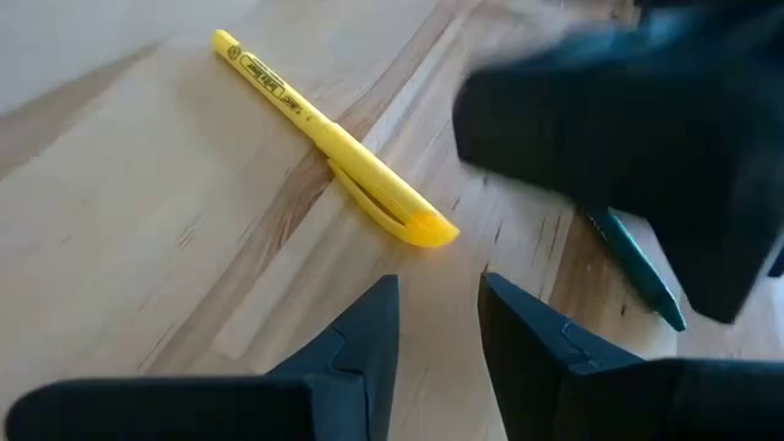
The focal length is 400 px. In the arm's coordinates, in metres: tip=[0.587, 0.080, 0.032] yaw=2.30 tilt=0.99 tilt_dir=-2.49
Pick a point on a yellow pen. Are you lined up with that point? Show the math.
Yellow pen: at (331, 148)
Where the gripper would land if it went straight down: (424, 317)
Offset right in the image ≈ -0.034 m
Offset up in the image ≈ 0.058 m
Image right, in the arm's axes = (cos(yaw), sin(yaw)) = (cos(2.30), sin(2.30)) = (-0.666, 0.746)
Image up, in the arm's axes = (-sin(yaw), cos(yaw)) = (-0.746, -0.666)
Move = offset right · image right + offset up · image up = -0.034 · (-0.666, 0.746) + 0.058 · (-0.746, -0.666) = (-0.021, -0.064) m
New position = tip + move = (0.587, 0.080) + (-0.021, -0.064) = (0.566, 0.016) m
Length of the move = √((-0.021)² + (-0.064)²) = 0.067 m
Lined up (within 0.02 m)? 0.067 ≥ 0.02, so no
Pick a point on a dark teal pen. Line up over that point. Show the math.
Dark teal pen: at (638, 262)
Where the gripper would land if it went straight down: (424, 317)
Offset right in the image ≈ 0.079 m
Offset up in the image ≈ 0.024 m
Image right, in the arm's axes = (cos(yaw), sin(yaw)) = (cos(2.30), sin(2.30)) = (-0.666, 0.746)
Image up, in the arm's axes = (-sin(yaw), cos(yaw)) = (-0.746, -0.666)
Move = offset right · image right + offset up · image up = 0.079 · (-0.666, 0.746) + 0.024 · (-0.746, -0.666) = (-0.071, 0.043) m
New position = tip + move = (0.587, 0.080) + (-0.071, 0.043) = (0.516, 0.123) m
Length of the move = √((-0.071)² + 0.043²) = 0.083 m
Lined up already (within 0.02 m)? 0.083 ≥ 0.02, so no
